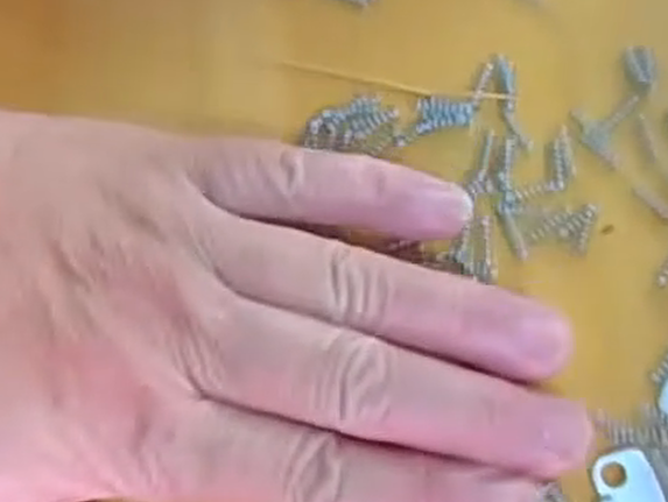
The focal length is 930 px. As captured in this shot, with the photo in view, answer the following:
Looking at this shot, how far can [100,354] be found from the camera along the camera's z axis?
6.63 inches

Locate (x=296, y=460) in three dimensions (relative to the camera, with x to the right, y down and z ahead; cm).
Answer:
(-0.7, 3.9, 17.3)

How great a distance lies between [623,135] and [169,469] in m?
0.123

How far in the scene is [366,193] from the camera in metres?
0.190

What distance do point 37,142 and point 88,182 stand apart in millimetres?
13

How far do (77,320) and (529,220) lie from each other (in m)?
0.097

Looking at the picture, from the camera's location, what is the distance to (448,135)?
212 millimetres

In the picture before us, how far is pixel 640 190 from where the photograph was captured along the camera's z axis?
0.204m

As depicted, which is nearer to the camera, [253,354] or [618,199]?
[253,354]

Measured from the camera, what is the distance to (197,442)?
170 mm

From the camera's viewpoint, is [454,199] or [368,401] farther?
[454,199]

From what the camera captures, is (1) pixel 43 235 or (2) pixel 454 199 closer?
(1) pixel 43 235

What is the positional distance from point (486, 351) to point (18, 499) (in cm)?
9.0

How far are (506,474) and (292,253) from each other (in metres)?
0.060

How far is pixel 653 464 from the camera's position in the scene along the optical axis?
18.3 centimetres

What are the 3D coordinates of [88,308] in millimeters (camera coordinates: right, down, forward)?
(-44, 10, 170)

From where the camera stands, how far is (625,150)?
209 mm

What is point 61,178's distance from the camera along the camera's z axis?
0.182 metres

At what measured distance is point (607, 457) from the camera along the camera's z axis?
0.186 metres

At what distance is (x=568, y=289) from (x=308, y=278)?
2.29 inches

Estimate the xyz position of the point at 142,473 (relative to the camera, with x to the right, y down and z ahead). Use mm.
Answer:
(-34, 40, 171)
